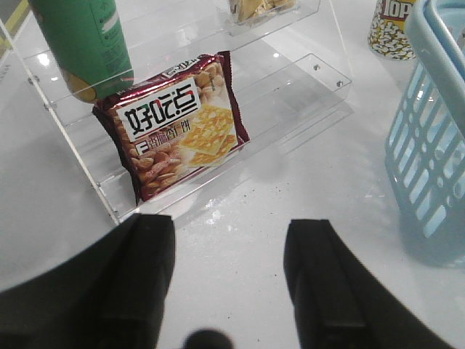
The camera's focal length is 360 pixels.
Q1. Ignore everything else; how wide is the maroon-edged snack packet at <173, 126>?
a) 41.7 cm b) 28.6 cm c) 19.6 cm d) 13.4 cm
A1. d) 13.4 cm

Q2. What distance separates the maroon-edged snack packet at <173, 126> from the camera?
a) 35.1 cm b) 21.9 cm c) 56.4 cm
A2. a) 35.1 cm

Q3. Please report the distance between the lens and the pale blue basket at <425, 143>.
a) 19.4 cm b) 6.7 cm c) 11.4 cm d) 33.1 cm
A3. d) 33.1 cm

